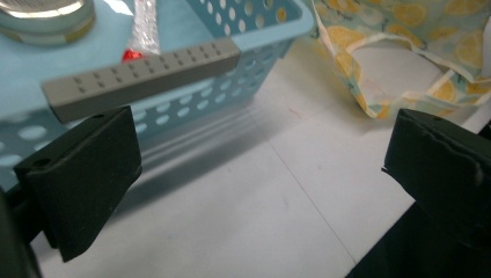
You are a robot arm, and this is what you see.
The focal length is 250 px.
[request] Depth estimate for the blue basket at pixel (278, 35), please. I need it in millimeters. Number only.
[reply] 138
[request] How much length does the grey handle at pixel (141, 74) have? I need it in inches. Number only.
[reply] 3.1
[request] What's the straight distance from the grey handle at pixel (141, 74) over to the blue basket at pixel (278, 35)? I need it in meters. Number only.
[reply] 0.077
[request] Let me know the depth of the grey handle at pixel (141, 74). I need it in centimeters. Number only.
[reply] 9.9
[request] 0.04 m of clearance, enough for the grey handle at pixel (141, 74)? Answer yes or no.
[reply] yes
